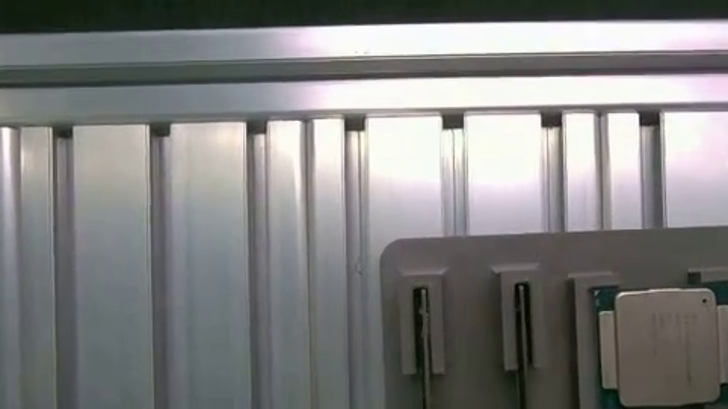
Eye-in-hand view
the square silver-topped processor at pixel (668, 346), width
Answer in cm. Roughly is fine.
4 cm.
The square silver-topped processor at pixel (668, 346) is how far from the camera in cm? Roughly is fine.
22 cm.
